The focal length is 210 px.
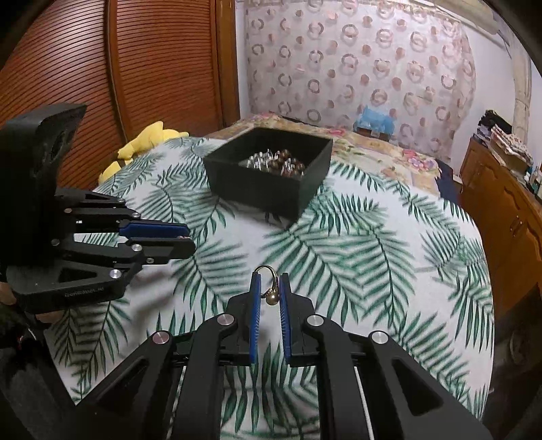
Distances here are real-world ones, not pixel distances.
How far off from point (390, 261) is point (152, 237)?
222mm

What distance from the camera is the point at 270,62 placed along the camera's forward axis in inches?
65.33

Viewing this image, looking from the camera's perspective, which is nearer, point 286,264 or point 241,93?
point 286,264

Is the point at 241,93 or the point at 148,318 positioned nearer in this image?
the point at 148,318

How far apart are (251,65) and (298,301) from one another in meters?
2.47

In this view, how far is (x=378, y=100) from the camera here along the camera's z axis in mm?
1469

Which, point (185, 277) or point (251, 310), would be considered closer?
point (251, 310)

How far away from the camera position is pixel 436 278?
0.16 meters

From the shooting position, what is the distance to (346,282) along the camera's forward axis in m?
0.17

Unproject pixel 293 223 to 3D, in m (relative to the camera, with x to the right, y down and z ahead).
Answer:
(0.026, -0.006, 0.230)

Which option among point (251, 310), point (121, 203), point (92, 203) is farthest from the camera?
point (121, 203)

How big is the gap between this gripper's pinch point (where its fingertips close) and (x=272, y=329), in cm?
4.6

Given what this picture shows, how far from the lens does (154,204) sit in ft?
0.88

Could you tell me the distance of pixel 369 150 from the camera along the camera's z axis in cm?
105.6

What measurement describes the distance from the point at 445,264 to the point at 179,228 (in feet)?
0.92

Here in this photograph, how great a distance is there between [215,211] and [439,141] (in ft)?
6.88

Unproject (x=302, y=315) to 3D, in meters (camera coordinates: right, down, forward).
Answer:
(0.014, 0.038, 0.085)

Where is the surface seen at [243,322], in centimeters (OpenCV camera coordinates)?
(-1.1, 4.0, 8.2)

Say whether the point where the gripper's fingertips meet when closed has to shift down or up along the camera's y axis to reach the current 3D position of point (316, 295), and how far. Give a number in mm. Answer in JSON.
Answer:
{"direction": "down", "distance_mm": 21}

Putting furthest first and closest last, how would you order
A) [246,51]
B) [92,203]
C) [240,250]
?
[246,51], [240,250], [92,203]

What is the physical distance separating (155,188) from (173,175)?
0.04 meters

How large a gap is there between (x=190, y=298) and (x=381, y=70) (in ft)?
6.95

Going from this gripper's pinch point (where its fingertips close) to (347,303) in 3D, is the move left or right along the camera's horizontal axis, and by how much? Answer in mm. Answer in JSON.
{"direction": "right", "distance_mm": 65}

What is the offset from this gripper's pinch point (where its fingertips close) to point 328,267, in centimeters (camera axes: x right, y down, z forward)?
(5.4, 0.0, 5.8)

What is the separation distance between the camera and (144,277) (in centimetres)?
18.2

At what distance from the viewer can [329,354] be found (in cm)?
6.0

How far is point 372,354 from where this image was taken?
5.9cm
